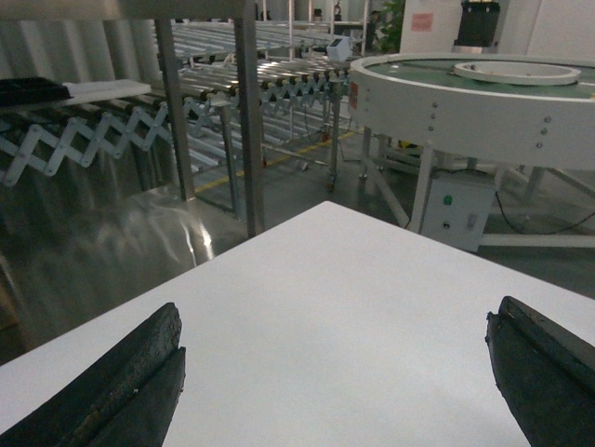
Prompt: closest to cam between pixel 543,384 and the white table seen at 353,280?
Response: pixel 543,384

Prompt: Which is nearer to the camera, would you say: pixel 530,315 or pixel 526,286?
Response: pixel 530,315

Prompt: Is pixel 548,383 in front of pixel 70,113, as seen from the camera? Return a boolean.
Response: true

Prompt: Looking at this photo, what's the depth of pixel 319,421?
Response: approximately 35.3 cm

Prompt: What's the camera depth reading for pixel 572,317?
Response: approximately 46.6 cm

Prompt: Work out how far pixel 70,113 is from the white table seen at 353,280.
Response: approximately 123.0 cm

